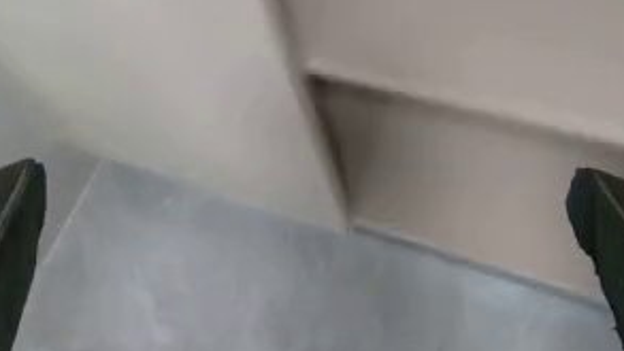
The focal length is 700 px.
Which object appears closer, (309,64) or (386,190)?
(309,64)

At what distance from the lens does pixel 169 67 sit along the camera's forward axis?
0.59 meters

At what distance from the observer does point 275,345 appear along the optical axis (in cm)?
83.2

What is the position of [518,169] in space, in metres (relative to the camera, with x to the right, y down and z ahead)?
(0.219, -0.006, 0.763)

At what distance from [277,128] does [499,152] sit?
11.36 inches

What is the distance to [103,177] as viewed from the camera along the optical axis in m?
1.00

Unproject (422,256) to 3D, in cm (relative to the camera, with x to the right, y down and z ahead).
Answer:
(13.1, 9.7, 84.1)

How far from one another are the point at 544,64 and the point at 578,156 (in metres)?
0.30

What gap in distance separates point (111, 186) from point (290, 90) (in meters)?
0.55

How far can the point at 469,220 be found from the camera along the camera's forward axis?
0.75 metres

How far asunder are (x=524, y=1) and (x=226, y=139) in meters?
0.31

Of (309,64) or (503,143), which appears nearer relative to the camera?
(309,64)

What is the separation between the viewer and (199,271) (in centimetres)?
90.4

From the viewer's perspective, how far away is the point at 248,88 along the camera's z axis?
0.56 meters

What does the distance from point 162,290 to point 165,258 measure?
0.144 feet

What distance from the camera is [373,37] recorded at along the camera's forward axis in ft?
1.69

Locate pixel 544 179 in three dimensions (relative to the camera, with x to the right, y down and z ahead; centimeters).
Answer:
(24.3, 0.5, 75.1)

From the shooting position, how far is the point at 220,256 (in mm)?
904

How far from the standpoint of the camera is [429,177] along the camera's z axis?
77.6cm

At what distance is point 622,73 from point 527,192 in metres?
0.29
